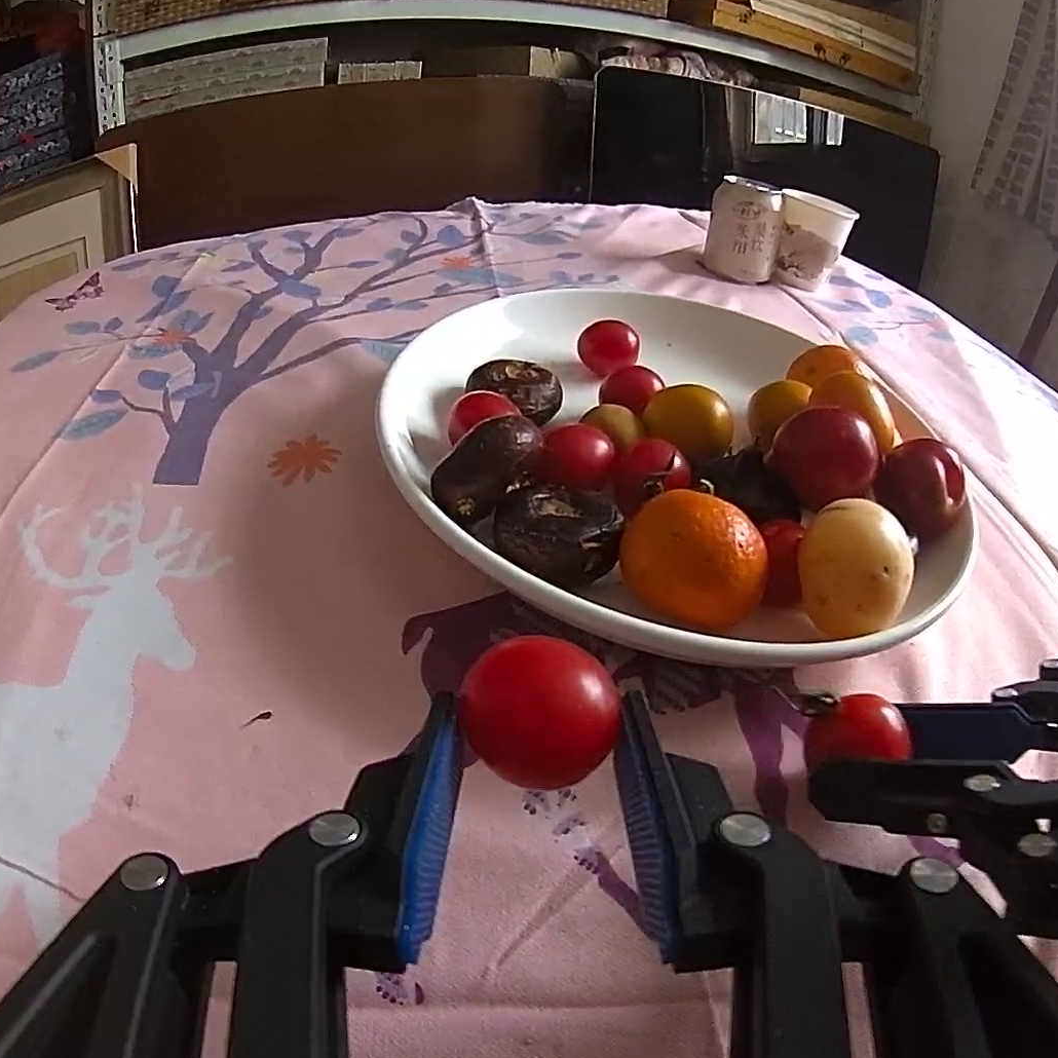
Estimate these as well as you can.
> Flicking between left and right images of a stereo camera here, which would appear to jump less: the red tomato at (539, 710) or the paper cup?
the paper cup
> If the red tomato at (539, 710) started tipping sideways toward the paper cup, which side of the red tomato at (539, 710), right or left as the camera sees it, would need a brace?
right
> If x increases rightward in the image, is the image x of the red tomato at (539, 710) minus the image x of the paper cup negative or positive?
negative
